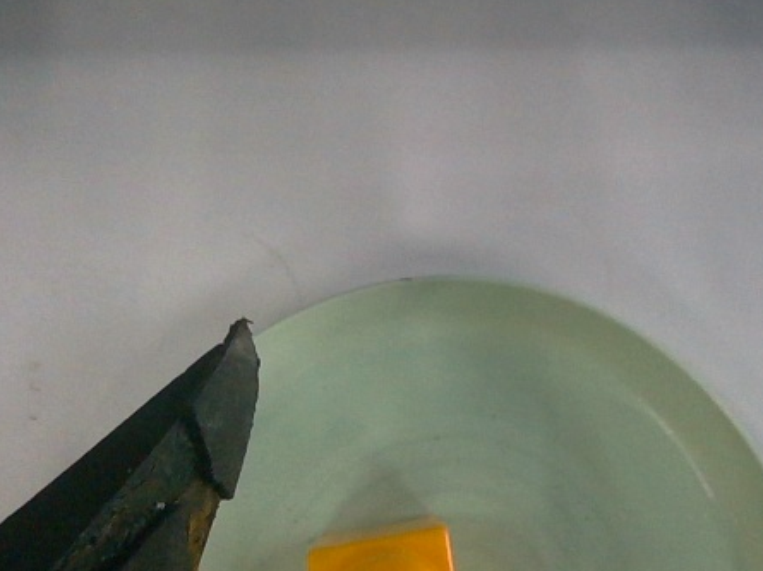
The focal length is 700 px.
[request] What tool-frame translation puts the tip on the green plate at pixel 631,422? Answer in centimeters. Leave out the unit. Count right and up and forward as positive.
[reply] (+3.6, -8.0, +6.3)
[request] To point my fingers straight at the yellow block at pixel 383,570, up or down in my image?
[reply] down
